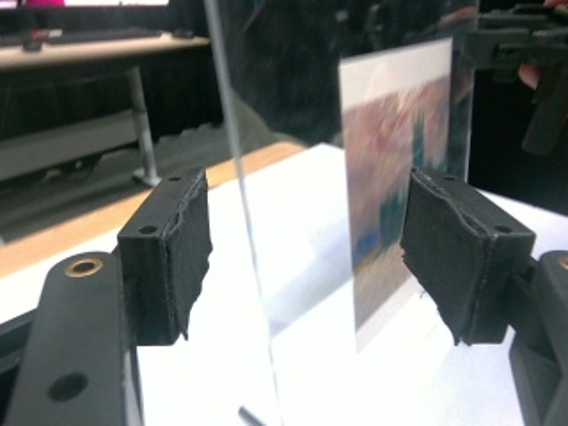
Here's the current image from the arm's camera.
- distance from camera to the spot at [144, 118]: 191.3 cm
- camera range to the spot at [135, 194]: 202.1 cm
- farther from viewpoint the spot at [473, 215] vs the spot at [206, 389]: the spot at [206, 389]
- deeper object, the spot at [210, 389] vs the spot at [167, 71]: the spot at [167, 71]
